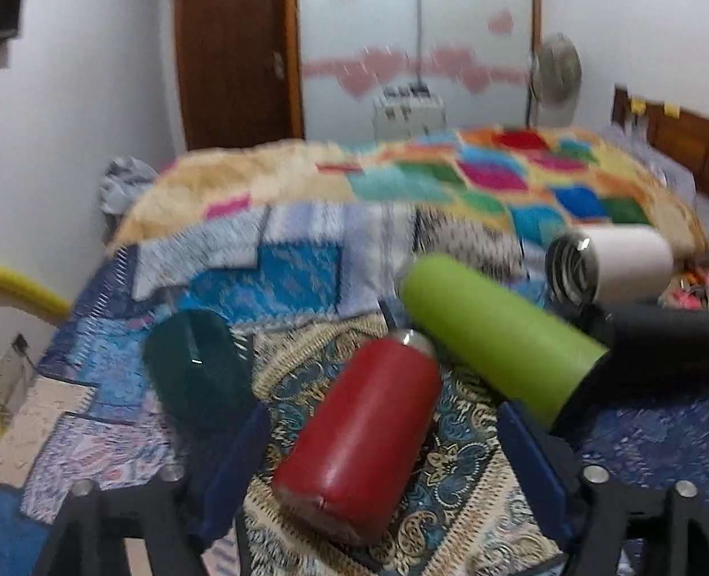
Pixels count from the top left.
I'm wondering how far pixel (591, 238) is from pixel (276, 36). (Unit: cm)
258.7 cm
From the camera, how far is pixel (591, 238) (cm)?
24.9 cm
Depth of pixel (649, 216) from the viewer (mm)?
645 mm
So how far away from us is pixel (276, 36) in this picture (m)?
1.973 m
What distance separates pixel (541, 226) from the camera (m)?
0.584 m
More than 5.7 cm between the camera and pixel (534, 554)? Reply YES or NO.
YES
